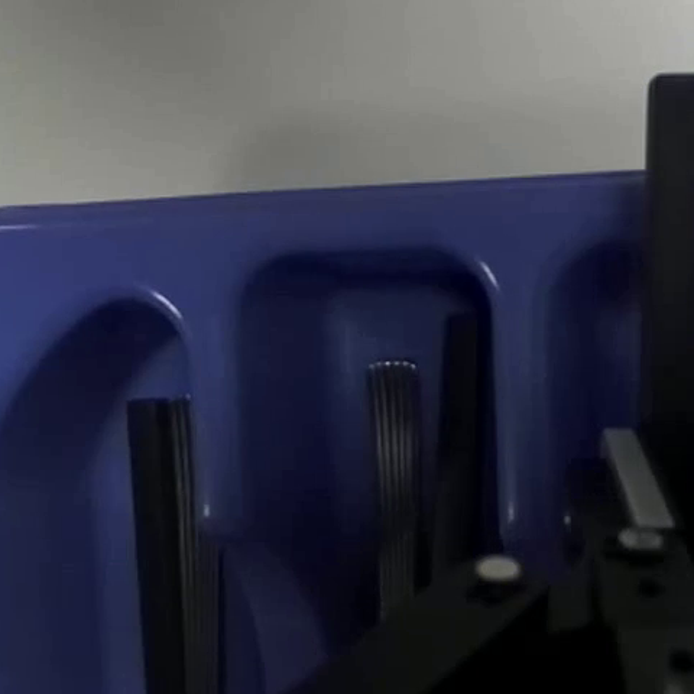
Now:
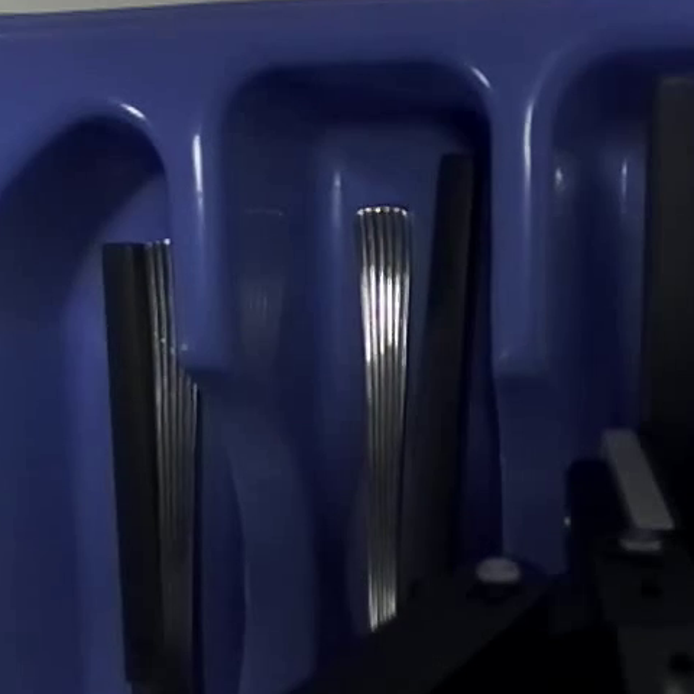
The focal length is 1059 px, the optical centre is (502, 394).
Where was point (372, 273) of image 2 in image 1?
[383, 422]
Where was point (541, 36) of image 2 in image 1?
[537, 225]
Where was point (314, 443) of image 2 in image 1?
[332, 588]
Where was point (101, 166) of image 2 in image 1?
[126, 337]
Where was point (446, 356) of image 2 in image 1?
[457, 505]
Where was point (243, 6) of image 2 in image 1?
[258, 197]
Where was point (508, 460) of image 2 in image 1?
hidden
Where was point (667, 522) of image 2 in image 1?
on the gripper
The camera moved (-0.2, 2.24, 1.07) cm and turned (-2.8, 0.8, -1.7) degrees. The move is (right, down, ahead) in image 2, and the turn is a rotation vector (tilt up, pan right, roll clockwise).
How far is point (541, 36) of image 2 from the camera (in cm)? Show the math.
Match in image 1: (537, 225)
Lens distortion: small
With the camera's turn undone = (537, 225) rotated by (2.8, -0.8, 1.7) degrees = (528, 172)
Disparity in y = 172 - 36 = 136 px
Pixels from centre = 172 - 394 = -222 px
Depth = (focal length · move down - pixels from centre · move ahead) / disparity = (1059 · 2.24 - (-222) · 1.07) / 136 = (2372.16 - (-237.54)) / 136 = 2609.7 / 136 = 19.2 cm
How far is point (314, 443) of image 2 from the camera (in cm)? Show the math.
Match in image 1: (332, 588)
Lens distortion: small
With the camera's turn undone = (332, 588) rotated by (2.8, -0.8, 1.7) degrees = (313, 530)
Disparity in y = 530 - 443 = 87 px
Pixels from centre = 530 - 394 = 136 px
Depth = (focal length · move down - pixels from centre · move ahead) / disparity = (1059 · 2.24 - 136 · 1.07) / 87 = (2372.16 - 145.52) / 87 = 2226.64 / 87 = 25.6 cm
